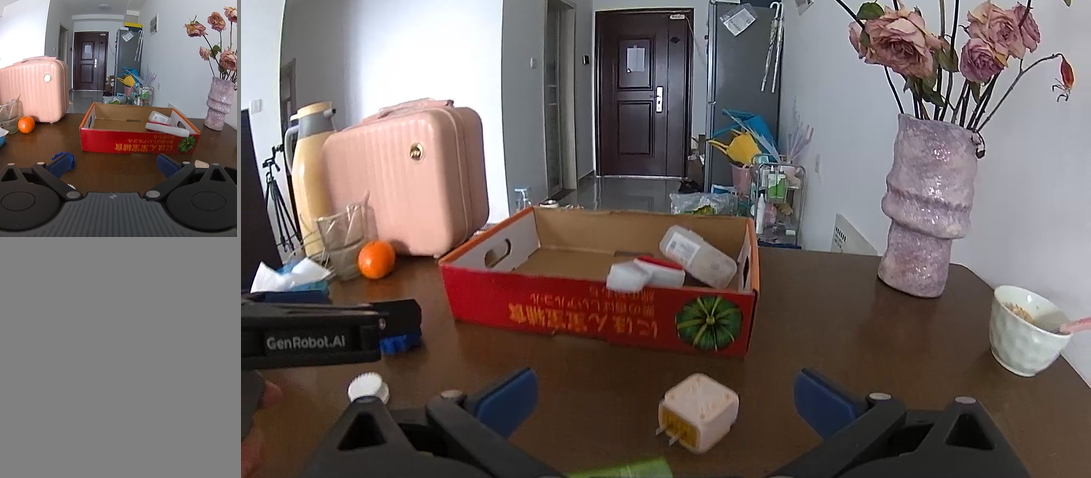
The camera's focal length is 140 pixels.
range to the surface at column 55, row 164 (cm) ... 10.1
range to the red cardboard box at pixel column 138, row 144 (cm) ... 32.7
range to the pink suitcase at pixel column 32, row 93 (cm) ... 40.2
